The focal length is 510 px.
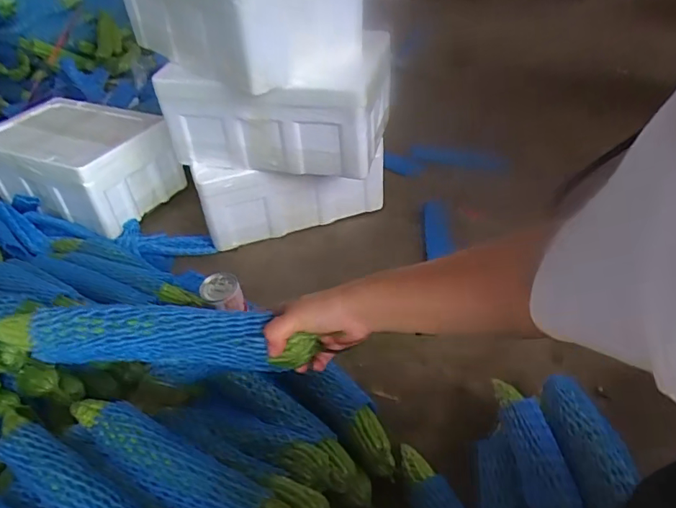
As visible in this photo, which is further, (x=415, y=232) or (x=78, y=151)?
(x=415, y=232)

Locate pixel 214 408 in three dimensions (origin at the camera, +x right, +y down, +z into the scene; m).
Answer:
(-0.177, 0.220, 0.722)

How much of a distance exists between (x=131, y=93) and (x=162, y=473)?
48.95 inches

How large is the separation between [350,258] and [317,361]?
63.8 cm

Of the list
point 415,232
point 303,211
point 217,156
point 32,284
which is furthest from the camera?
point 415,232

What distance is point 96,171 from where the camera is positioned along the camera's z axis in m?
0.994

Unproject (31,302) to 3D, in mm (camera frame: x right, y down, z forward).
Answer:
(-420, 67, 691)

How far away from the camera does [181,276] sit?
0.985 m

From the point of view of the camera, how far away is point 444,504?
0.619 metres

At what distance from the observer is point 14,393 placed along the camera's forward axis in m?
0.690

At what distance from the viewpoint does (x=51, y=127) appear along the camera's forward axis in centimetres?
116.3

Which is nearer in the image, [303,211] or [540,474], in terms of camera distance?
[540,474]

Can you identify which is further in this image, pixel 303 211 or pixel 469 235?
pixel 469 235

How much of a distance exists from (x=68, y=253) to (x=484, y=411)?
0.797 m

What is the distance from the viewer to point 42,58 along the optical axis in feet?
5.144

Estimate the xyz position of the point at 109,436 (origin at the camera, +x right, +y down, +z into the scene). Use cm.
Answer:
(-25.9, 20.6, 57.0)

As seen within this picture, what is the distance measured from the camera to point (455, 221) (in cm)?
121.4

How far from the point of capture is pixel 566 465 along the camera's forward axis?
0.597 metres

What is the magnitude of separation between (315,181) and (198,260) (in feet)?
0.952

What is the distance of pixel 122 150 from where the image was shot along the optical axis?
40.81 inches

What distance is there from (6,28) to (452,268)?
1.779m

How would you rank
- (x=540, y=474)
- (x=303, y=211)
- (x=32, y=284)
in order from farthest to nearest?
(x=303, y=211) → (x=32, y=284) → (x=540, y=474)

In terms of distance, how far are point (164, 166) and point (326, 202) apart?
384 mm
